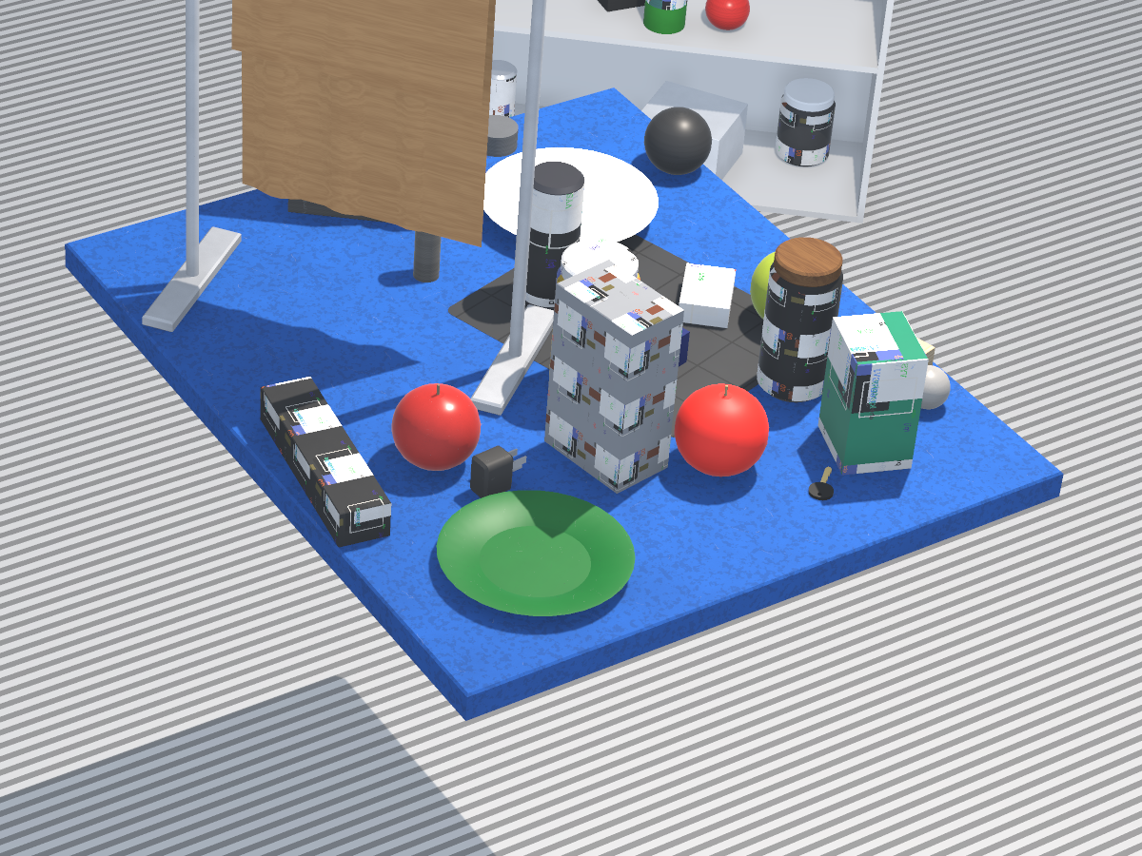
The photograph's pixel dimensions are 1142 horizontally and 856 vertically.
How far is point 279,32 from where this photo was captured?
296.6 centimetres

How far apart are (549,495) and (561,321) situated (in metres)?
0.15

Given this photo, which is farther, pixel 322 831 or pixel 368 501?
pixel 322 831

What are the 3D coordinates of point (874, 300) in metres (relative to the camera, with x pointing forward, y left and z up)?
(4.852, -0.429, 0.181)

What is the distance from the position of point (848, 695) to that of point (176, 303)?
1.33 m

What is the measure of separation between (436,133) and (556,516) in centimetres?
36.0

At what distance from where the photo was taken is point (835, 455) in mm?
3019

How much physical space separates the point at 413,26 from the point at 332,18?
2.93 inches

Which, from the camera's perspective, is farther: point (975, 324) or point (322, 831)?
point (975, 324)

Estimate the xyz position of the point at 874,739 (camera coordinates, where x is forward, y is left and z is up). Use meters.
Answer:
(4.113, -0.364, -0.374)

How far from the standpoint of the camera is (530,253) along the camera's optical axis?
314.4cm

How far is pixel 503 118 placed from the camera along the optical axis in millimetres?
3396

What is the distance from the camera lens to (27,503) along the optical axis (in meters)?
4.36

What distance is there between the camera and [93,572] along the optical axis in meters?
4.26

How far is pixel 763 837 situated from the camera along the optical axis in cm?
396.6

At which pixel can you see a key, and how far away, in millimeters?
[821, 487], 2985 millimeters

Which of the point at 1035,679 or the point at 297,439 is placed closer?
the point at 297,439

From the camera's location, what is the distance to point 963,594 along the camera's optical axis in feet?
14.24

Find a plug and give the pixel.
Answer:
(494, 471)
